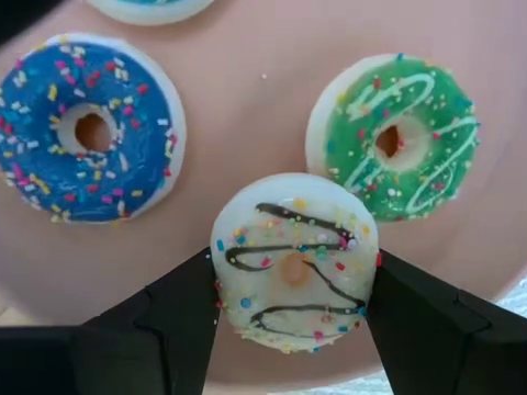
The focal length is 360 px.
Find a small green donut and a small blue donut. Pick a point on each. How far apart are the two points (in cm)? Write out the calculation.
Small green donut: pixel (396, 138), depth ≈ 10.4 cm
Small blue donut: pixel (81, 130), depth ≈ 9.4 cm
Offset in the image plane ≈ 8.7 cm
Depth offset = 10.4 - 9.4 = 1.0 cm
Distance = √(offset in the image plane² + depth offset²) = √(8.7² + 1.0²) = 8.8 cm
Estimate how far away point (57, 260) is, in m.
0.097
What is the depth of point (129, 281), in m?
0.105
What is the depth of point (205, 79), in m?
0.102
